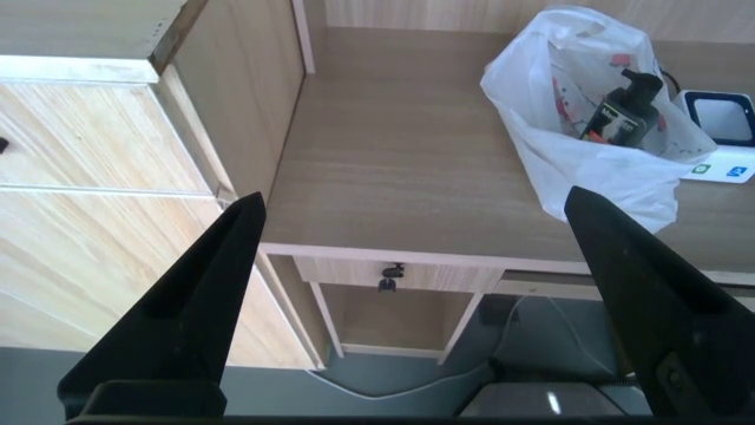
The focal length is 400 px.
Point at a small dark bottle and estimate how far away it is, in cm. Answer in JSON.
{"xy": [625, 118], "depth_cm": 46.1}
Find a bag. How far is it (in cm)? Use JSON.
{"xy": [549, 78], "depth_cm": 57.3}
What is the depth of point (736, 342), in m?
0.071
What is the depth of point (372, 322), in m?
1.006
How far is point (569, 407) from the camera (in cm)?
99.5
